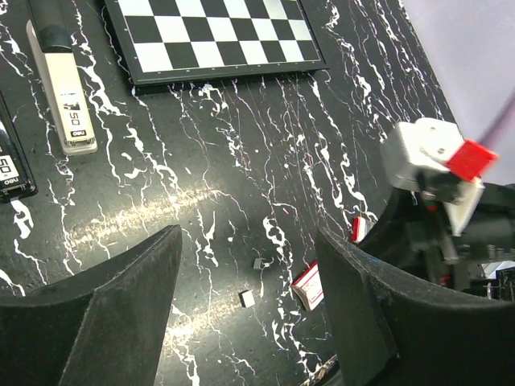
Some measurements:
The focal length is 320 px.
Input: Which direction, left or right, aligns the end effector with the checkerboard seen at (x=174, y=40)?
Output: left
Input: In the direction the gripper is pointing, how far off is the checkerboard seen at (x=174, y=40), in inches? Number only.
Output: 12.1
